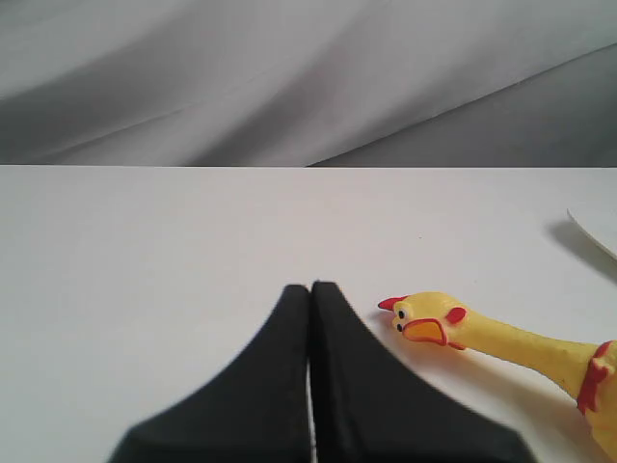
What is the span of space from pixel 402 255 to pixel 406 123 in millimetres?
400

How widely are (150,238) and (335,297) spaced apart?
43.3cm

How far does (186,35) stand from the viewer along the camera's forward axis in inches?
28.62

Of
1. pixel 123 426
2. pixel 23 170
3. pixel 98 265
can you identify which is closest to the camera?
pixel 123 426

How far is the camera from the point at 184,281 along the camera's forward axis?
439 mm

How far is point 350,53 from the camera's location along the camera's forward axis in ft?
2.440

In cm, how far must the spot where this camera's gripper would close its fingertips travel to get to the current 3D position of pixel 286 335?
3.2

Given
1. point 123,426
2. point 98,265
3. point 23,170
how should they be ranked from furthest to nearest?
point 23,170, point 98,265, point 123,426

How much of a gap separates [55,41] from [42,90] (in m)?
0.082

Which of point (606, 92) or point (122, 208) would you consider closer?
point (122, 208)

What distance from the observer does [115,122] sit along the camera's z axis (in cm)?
79.8

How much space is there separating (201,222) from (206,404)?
1.584 feet

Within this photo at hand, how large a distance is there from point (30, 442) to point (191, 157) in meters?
0.578

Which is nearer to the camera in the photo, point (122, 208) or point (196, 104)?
point (122, 208)

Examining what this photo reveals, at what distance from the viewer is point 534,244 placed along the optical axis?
491 mm

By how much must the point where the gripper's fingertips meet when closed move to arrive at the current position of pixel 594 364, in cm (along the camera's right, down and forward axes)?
(15.8, 5.3, 14.6)

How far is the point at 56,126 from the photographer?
2.661 feet

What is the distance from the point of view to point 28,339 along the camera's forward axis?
375mm

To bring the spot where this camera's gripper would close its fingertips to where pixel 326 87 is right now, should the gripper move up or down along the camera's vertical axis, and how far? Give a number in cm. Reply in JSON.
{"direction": "up", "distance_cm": 23.1}

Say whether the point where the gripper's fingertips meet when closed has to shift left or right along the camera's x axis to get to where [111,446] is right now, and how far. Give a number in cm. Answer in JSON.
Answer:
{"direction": "left", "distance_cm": 12.1}

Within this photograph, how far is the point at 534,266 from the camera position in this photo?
457 mm

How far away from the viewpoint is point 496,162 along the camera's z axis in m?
0.855

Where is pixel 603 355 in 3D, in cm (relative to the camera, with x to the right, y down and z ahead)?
(16.6, 8.1, 26.7)

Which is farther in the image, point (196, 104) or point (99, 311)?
point (196, 104)

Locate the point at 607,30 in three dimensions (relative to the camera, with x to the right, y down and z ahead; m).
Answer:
(0.473, -0.283, 0.753)

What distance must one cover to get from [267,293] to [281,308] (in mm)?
330

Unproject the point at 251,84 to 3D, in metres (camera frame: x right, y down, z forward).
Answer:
(-0.089, -0.201, 0.759)
